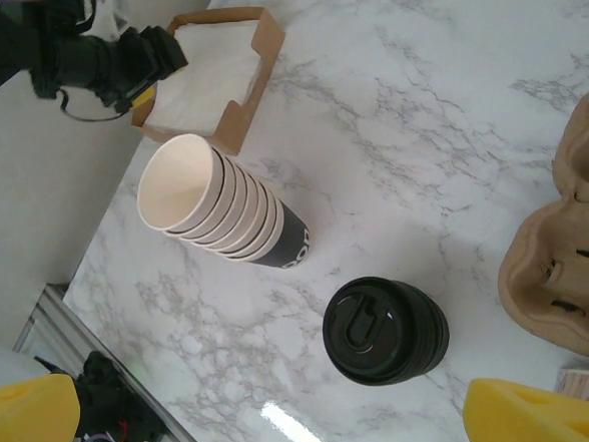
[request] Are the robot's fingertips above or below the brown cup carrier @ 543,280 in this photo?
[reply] Below.
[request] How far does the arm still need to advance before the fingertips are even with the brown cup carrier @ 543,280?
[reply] Around 216 mm.
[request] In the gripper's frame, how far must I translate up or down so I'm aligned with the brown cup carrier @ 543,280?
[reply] 91 mm down.
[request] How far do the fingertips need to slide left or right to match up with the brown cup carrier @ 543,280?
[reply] 226 mm right.
